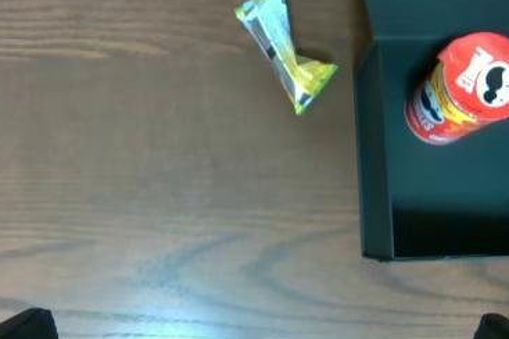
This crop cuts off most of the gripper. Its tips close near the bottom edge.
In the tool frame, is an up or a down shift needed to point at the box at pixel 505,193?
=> It's down in the gripper's frame.
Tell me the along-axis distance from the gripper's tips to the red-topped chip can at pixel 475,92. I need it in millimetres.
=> Roughly 267 mm ahead of the tips.
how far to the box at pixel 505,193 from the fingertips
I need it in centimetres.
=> I estimate 41.3 cm.
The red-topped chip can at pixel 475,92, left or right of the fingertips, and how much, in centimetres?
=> Around 16.4 cm right.
